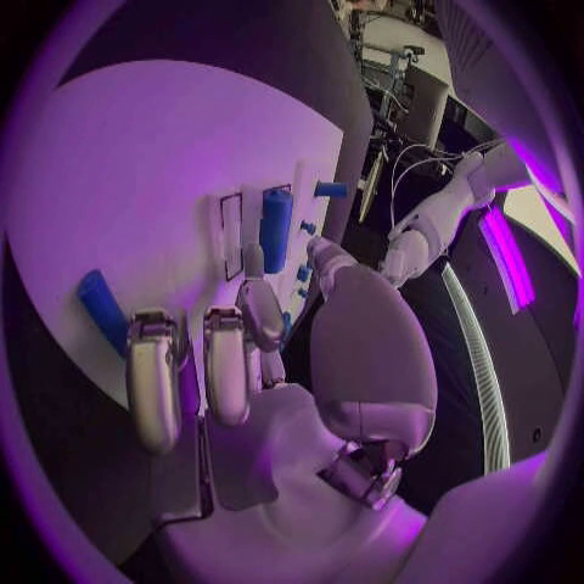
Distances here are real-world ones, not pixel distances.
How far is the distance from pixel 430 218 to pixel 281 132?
354mm

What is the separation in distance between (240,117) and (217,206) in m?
0.05

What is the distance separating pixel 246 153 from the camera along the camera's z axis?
4.01 inches

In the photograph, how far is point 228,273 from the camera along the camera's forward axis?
0.12 meters

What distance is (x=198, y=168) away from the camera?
7.8cm

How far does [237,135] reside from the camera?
0.09 metres

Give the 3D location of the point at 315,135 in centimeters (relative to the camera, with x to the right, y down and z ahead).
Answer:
(3.4, -15.6, 16.7)

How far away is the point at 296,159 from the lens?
155mm

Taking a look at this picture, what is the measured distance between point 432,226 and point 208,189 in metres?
0.41

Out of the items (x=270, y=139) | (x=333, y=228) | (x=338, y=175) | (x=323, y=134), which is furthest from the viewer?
(x=333, y=228)

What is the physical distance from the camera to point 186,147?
66 mm

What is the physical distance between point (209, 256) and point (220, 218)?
0.02m

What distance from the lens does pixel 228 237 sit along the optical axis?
0.370ft

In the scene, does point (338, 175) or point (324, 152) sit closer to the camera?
point (324, 152)

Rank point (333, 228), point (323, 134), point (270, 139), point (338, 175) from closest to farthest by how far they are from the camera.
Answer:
point (270, 139) < point (323, 134) < point (338, 175) < point (333, 228)

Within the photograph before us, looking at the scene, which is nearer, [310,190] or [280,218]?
[280,218]

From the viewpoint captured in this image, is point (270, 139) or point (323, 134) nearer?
point (270, 139)

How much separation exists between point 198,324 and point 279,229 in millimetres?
93

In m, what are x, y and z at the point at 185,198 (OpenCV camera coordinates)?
(-0.061, -0.044, 0.079)

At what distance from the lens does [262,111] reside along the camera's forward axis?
0.09 meters

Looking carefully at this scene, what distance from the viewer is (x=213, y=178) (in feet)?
0.29

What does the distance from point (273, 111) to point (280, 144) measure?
1.05 inches

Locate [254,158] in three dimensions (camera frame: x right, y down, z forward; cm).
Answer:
(-2.6, -8.4, 11.1)
